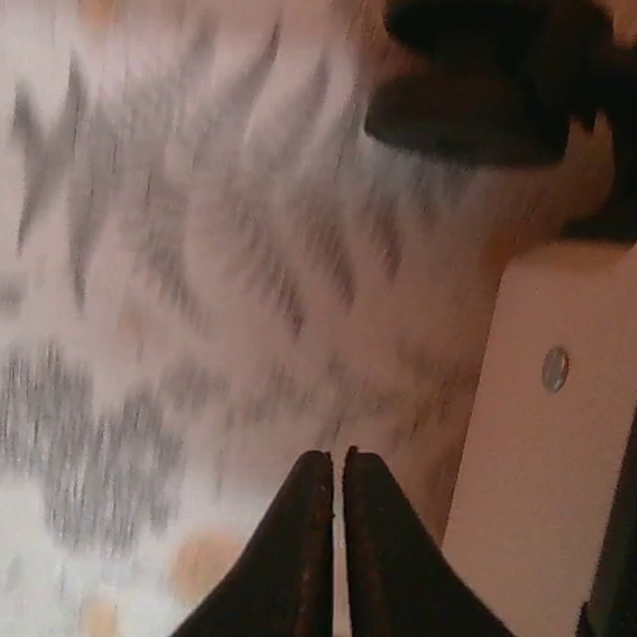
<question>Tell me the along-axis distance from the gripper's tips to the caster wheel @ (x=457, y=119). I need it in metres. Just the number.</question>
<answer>0.084</answer>
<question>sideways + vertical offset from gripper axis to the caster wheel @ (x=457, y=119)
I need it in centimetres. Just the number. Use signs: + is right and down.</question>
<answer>3.0, -3.9</answer>
